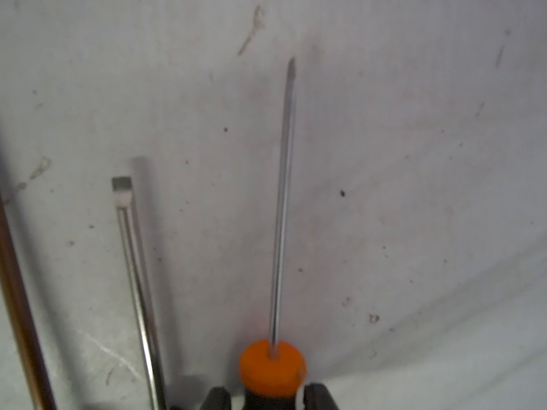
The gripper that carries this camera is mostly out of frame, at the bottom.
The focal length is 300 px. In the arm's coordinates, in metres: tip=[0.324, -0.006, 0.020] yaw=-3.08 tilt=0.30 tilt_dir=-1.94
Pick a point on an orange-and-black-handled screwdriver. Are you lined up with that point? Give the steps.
Orange-and-black-handled screwdriver: pixel (269, 377)
Going straight down, the gripper lands at: (268, 403)
Error right in the picture ~ -0.001 m
Error up in the picture ~ 0.013 m
Picture right, in the arm's axes = (cos(yaw), sin(yaw)) = (cos(-3.08), sin(-3.08)) = (-0.998, -0.062)
Picture up, in the arm's axes = (-sin(yaw), cos(yaw)) = (0.062, -0.998)
Move = error right * picture right + error up * picture up = -0.001 * (-0.998, -0.062) + 0.013 * (0.062, -0.998) = (0.002, -0.013) m
New position = tip + move = (0.324, -0.006) + (0.002, -0.013) = (0.326, -0.019) m
Length of the move = sqrt(0.002**2 + (-0.013)**2) = 0.013 m
Lined up (within 0.02 m)? 0.013 < 0.02, so yes
